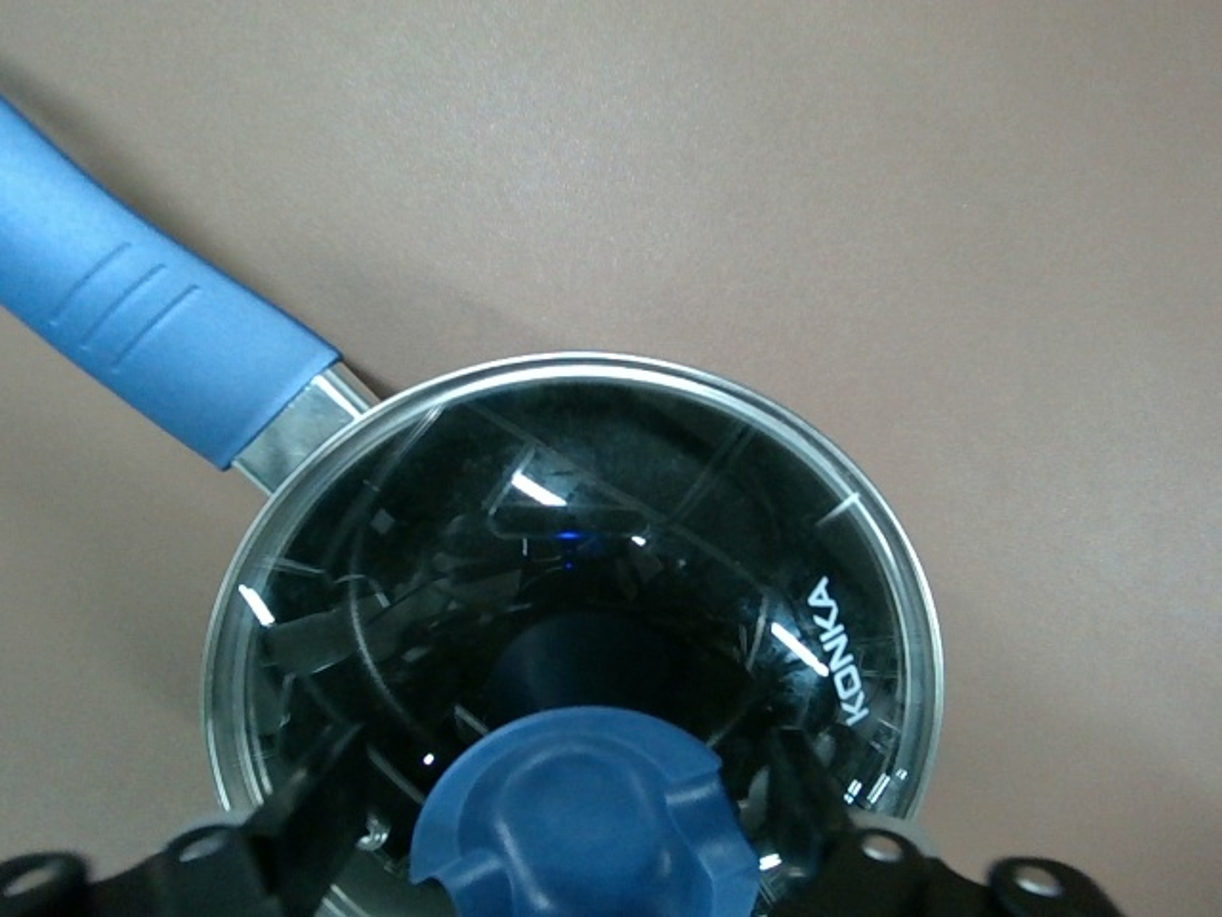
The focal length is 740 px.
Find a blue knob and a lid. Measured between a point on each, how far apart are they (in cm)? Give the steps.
Blue knob: at (587, 810), depth: about 12.6 cm
Lid: at (545, 533), depth: about 17.5 cm
Offset across the image: about 4.5 cm
Depth offset = 17.5 - 12.6 = 4.9 cm
Total distance = sqrt(offset across the image^2 + depth offset^2) = sqrt(4.5^2 + 4.9^2) = 6.7 cm
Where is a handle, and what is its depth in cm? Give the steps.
Pixel: (201, 354)
Opposite edges: (72, 359), (165, 235)
Size in the image = sqrt((165 - 72)^2 + (359 - 235)^2) = 155 px
Real size: about 3.1 cm
Depth = focal length * real size / size in the image = 740 * 3.1 / 155 = 14.8 cm
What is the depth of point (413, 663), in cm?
17.9
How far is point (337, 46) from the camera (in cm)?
21.9
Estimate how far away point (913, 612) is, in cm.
17.2
